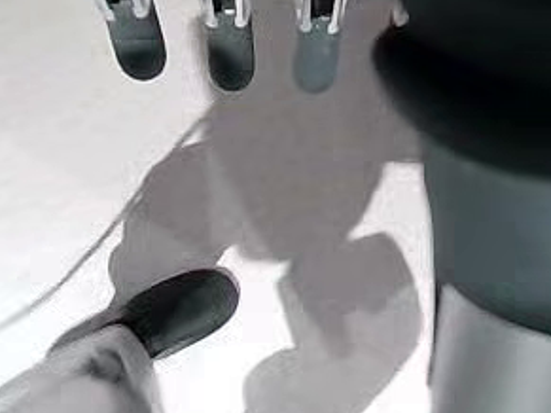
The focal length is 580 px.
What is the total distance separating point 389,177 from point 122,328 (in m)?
0.32

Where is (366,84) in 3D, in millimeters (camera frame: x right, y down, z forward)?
(98, -131, 637)

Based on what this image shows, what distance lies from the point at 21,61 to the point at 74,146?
0.317ft

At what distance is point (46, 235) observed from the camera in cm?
58.0

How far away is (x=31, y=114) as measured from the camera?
58.6cm

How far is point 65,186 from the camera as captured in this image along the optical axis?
0.59 meters

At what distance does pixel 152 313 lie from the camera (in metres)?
0.56

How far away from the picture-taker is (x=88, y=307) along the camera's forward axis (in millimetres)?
583

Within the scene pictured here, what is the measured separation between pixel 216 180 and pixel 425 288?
0.26 metres

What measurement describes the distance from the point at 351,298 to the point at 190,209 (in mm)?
199

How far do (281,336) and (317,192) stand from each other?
0.525 feet

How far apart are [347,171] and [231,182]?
0.414ft

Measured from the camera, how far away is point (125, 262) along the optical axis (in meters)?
0.60

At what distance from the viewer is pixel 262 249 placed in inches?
24.35

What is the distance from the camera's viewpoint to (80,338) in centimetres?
57.9

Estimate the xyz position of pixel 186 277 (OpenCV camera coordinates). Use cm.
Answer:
(-9.3, 7.4, 60.1)

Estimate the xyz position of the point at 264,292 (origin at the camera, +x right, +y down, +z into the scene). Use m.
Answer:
(-0.012, 0.092, 0.617)

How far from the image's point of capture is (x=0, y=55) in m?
0.58
